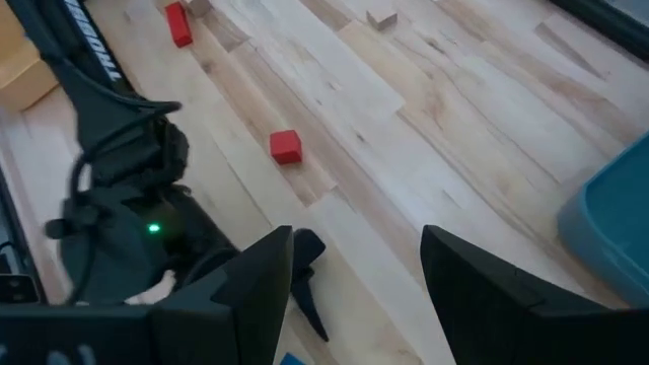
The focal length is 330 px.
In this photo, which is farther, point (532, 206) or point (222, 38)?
point (222, 38)

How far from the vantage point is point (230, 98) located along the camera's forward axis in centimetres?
45.0

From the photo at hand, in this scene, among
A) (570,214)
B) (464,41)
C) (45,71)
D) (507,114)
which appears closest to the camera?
(570,214)

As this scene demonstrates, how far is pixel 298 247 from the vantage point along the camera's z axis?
1.015 ft

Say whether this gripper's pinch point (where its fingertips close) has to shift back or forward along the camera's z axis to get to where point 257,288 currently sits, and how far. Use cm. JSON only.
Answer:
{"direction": "back", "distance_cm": 4.0}

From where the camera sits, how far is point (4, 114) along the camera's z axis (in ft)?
1.685

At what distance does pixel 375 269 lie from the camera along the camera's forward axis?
1.141 feet

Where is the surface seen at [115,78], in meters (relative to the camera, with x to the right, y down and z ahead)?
(-0.172, -0.086, 0.264)

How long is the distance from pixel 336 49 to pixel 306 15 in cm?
7.9

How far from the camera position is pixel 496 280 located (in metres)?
0.069

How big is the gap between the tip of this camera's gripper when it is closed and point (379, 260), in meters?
0.252

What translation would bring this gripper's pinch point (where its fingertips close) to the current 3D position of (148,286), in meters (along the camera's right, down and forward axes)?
(-0.132, 0.051, 0.114)

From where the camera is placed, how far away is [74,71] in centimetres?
25.2

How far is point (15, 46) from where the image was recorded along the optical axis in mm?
530

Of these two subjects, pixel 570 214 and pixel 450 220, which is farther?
pixel 450 220

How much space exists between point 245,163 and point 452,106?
0.261 m

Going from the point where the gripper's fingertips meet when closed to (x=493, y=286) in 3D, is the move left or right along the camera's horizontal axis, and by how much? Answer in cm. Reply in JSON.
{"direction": "right", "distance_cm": 2.4}

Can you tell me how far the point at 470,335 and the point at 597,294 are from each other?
322mm

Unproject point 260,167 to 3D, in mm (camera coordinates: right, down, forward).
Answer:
(-84, -21, 409)

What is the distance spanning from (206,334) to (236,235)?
13.84 inches

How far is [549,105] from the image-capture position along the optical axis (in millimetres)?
372

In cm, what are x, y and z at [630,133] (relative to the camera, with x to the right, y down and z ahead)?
(32.1, -5.5, 34.8)

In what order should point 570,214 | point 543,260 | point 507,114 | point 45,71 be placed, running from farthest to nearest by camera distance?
point 45,71 → point 507,114 → point 543,260 → point 570,214

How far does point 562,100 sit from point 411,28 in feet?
0.666

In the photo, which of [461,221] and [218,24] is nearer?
[461,221]

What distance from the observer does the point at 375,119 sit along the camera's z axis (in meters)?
0.404

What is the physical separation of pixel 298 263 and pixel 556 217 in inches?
10.41
